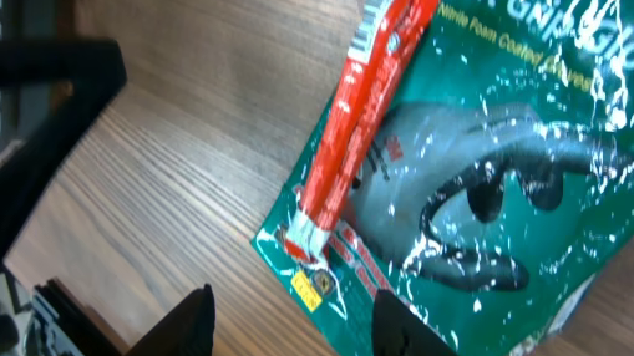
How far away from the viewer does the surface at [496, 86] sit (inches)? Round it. 6 in.
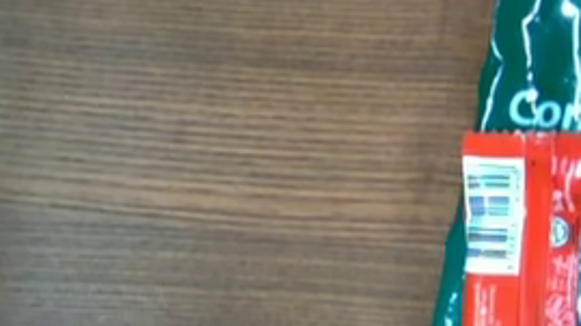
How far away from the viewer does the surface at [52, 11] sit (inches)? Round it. 8 in.
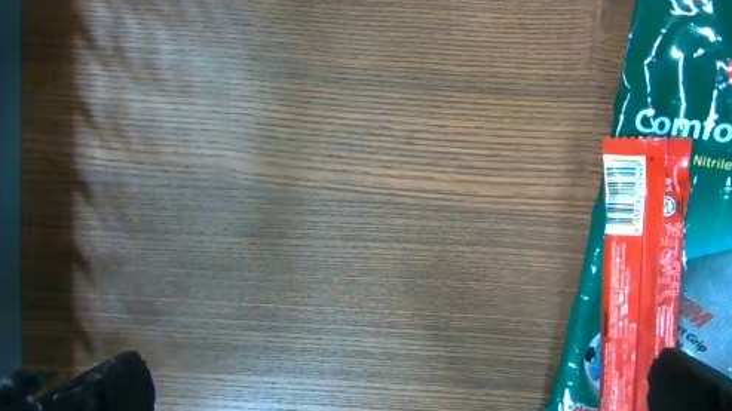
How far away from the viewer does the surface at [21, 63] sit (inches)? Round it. 10 in.
